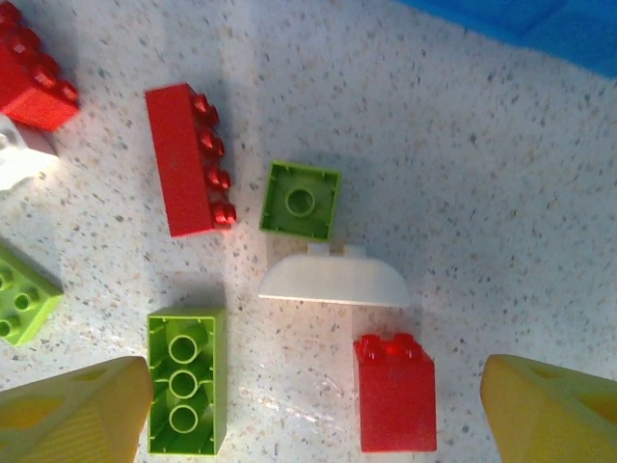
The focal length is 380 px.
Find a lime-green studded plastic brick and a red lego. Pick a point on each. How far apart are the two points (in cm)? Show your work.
Lime-green studded plastic brick: at (303, 192), depth ≈ 17.0 cm
Red lego: at (395, 368), depth ≈ 15.6 cm
Offset in the image plane ≈ 8.4 cm
Depth offset = 17.0 - 15.6 = 1.4 cm
Distance = sqrt(offset in the image plane^2 + depth offset^2) = sqrt(8.4^2 + 1.4^2) = 8.5 cm
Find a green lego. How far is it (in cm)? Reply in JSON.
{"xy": [29, 296], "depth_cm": 17.9}
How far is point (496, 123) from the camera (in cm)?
18.4
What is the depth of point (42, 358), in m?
0.19
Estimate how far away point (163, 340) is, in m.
0.18
